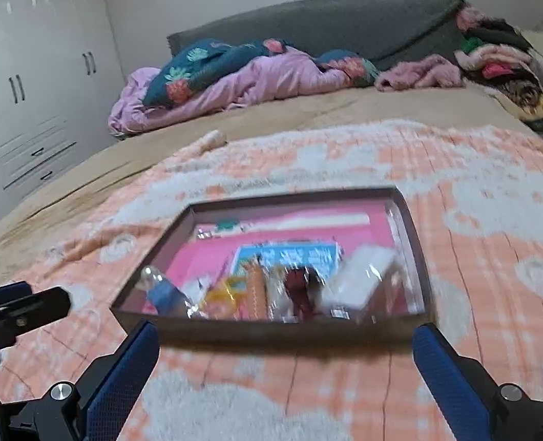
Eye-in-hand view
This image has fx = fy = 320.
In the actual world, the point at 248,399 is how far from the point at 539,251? Approximately 34.7 cm.
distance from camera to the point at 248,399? Approximately 22.1 cm.
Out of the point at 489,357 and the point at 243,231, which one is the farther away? The point at 243,231.
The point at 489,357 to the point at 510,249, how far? Approximately 15.9 cm.
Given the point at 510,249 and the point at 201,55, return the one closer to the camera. The point at 510,249.
